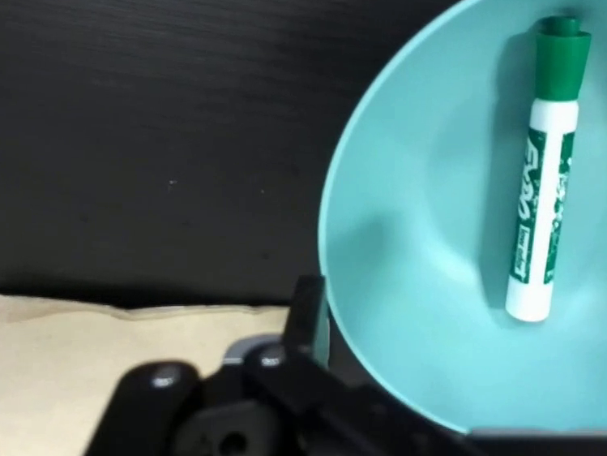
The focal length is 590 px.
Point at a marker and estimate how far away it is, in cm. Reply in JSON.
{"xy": [565, 41], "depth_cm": 19.5}
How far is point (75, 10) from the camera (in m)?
0.212
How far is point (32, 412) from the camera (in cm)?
28.3
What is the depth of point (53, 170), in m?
0.237
